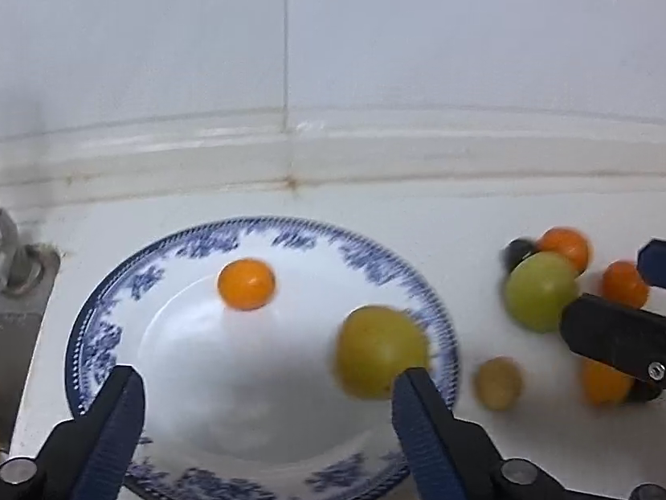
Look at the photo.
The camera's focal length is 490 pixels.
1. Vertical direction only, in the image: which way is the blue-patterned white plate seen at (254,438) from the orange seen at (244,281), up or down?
down
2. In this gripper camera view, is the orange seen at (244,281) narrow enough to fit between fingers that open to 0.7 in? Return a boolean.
False
